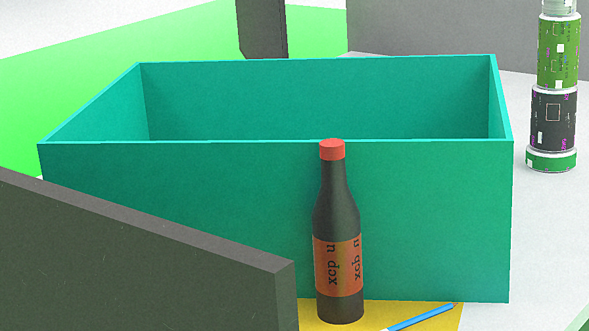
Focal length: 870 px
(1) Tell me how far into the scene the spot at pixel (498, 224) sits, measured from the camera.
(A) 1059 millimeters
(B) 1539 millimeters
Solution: (A)
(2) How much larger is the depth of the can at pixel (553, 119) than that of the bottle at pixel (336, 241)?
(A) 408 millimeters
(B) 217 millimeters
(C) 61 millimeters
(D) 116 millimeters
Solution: (A)
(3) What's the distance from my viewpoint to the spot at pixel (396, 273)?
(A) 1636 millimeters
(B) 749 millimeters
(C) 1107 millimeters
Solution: (C)
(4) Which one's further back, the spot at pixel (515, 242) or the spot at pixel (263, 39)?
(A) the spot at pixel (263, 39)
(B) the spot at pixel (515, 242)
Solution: (A)
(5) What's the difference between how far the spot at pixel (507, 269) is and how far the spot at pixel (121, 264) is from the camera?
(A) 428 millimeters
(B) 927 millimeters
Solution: (A)
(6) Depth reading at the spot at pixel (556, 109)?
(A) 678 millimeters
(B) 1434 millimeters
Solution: (B)
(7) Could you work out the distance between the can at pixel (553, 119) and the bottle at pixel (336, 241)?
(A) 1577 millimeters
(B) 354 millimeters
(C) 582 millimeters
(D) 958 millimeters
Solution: (C)
